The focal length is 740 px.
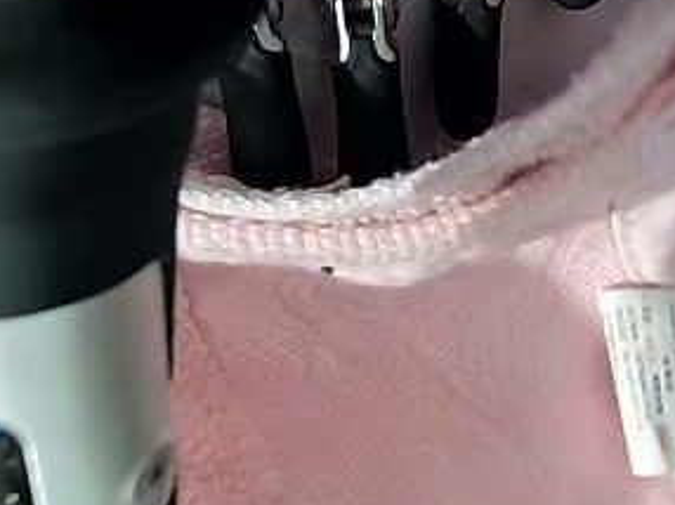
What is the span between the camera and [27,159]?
63 mm

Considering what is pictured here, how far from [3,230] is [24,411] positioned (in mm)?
21

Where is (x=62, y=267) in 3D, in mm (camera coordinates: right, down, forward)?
(-25, 1, 71)

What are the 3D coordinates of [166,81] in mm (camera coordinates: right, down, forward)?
(-15, -15, 64)

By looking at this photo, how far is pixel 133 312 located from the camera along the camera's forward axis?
79 millimetres

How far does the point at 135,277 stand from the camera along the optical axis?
0.251 feet

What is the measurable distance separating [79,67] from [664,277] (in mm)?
141

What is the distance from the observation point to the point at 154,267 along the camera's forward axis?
3.06 inches

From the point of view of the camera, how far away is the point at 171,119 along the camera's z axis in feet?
0.224

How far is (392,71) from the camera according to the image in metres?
0.125

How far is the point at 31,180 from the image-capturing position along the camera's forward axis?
0.213 ft

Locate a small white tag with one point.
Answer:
(645,376)

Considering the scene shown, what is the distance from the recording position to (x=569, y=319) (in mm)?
160
